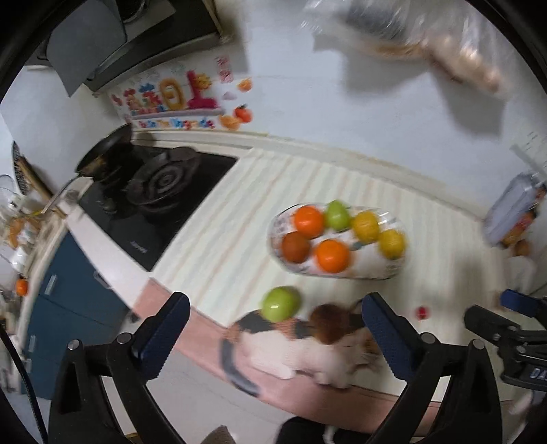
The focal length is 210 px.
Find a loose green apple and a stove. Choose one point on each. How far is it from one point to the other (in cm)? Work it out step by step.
Loose green apple: at (281, 303), depth ≈ 31.1 cm
Stove: at (164, 191), depth ≈ 51.8 cm
Offset across the image ≈ 38.9 cm
Depth offset = 51.8 − 31.1 = 20.7 cm
Distance = √(offset across the image² + depth offset²) = √(38.9² + 20.7²) = 44.1 cm
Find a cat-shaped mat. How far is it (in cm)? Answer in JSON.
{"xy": [301, 355], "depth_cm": 30.4}
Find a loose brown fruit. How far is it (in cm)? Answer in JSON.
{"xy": [328, 323], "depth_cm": 27.4}
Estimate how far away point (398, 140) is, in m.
0.397
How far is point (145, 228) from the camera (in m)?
0.488
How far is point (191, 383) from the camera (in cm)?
89.2
